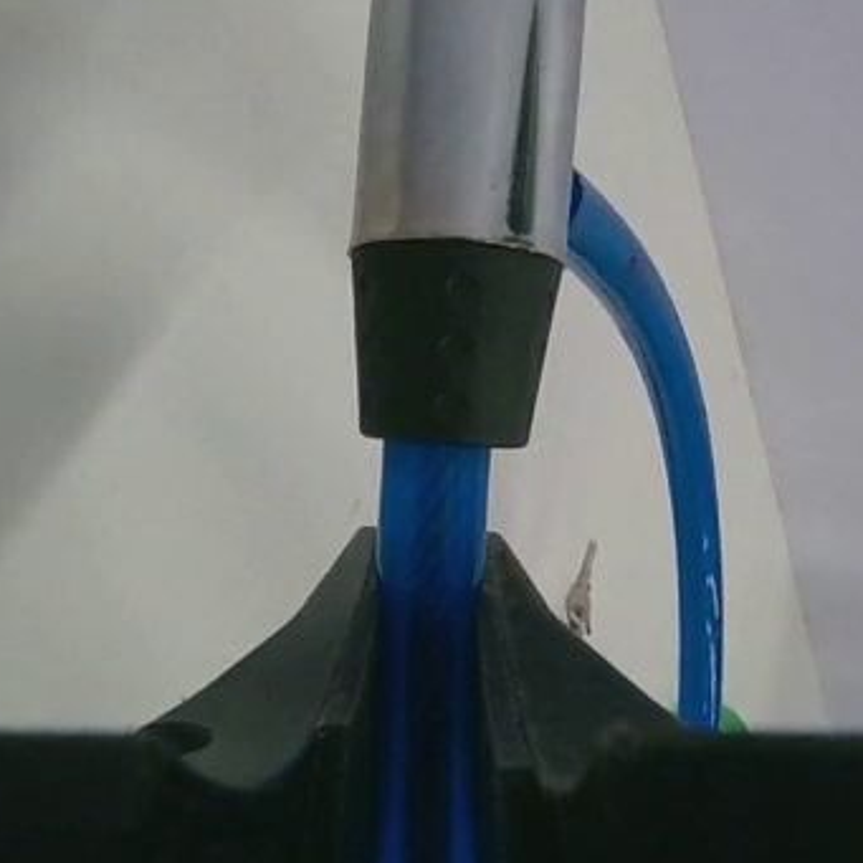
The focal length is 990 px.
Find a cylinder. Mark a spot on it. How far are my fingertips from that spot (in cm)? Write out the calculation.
Where the fingertips would meet: pixel (428, 555), depth: about 14.9 cm
Cylinder: pixel (477, 26), depth: about 10.0 cm
Forward = object depth - fingertip depth = 10.0 - 14.9 = -4.9 cm
Right of the fingertips: about 0.6 cm
Down from the fingertips: about -6.0 cm
Distance = sqrt(forward^2 + right^2 + down^2) = sqrt((-4.9)^2 + 0.6^2 + (-6.0)^2) = 7.8 cm
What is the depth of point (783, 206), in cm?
49.1
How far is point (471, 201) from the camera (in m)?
0.100
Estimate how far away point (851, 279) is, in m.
0.508
